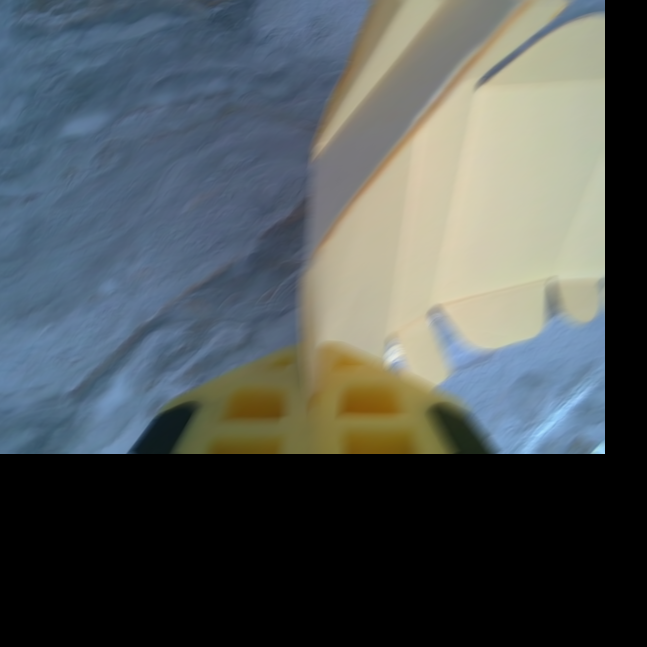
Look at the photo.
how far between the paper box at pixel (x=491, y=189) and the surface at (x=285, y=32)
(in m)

0.171 meters

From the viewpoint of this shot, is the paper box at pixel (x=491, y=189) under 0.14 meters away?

no

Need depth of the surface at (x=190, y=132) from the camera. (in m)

0.257 meters

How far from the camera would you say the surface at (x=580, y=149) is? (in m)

0.228 meters

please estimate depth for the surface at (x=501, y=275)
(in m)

0.258 meters

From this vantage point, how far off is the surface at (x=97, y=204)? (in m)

0.259 meters

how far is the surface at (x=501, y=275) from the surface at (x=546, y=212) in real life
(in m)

0.051 meters

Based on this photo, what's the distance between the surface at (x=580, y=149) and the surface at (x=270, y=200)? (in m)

0.201 meters

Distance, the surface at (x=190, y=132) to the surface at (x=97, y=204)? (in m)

0.083 meters

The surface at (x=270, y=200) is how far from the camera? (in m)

0.263 meters

